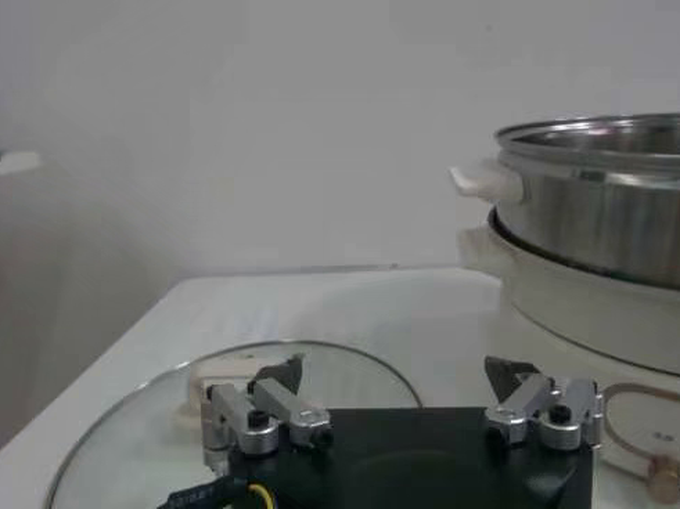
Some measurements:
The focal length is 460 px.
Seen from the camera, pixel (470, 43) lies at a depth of 577 mm.
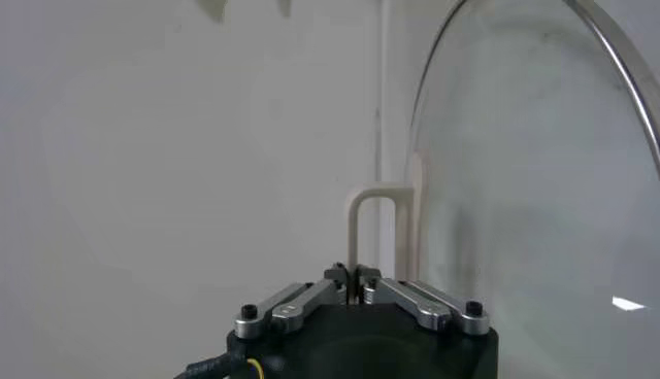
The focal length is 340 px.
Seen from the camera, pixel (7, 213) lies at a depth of 544 mm.
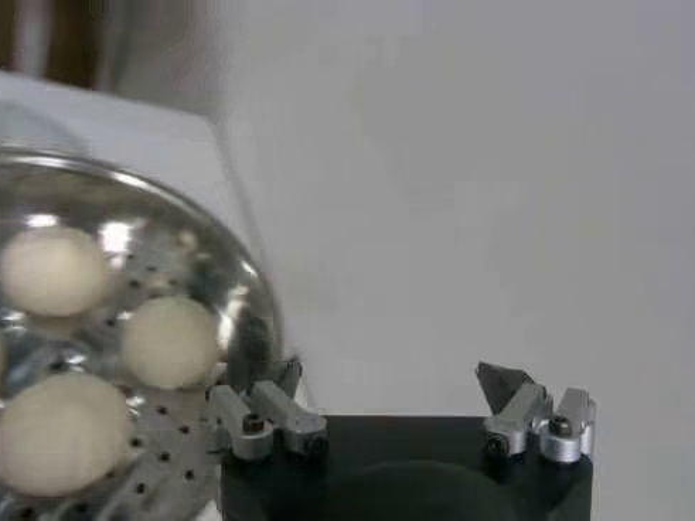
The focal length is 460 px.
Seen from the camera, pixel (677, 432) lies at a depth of 281 mm.
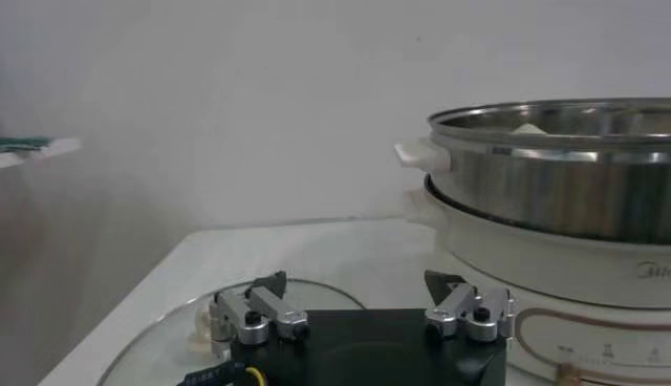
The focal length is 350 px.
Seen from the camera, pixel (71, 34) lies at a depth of 587 mm.
